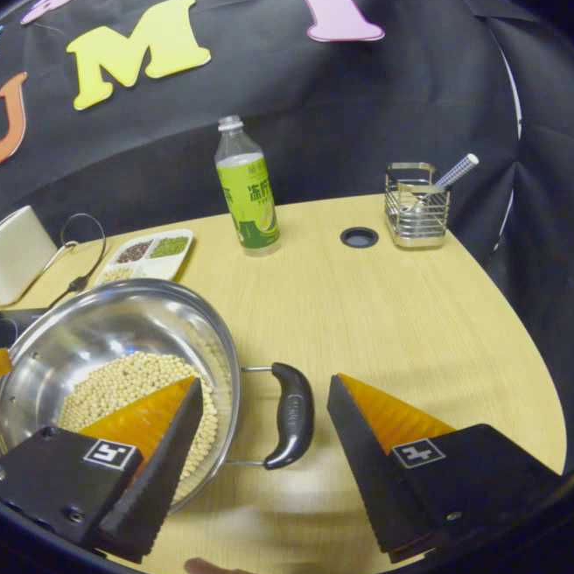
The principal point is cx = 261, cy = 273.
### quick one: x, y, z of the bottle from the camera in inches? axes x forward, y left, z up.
12.4, 0.9, 5.6

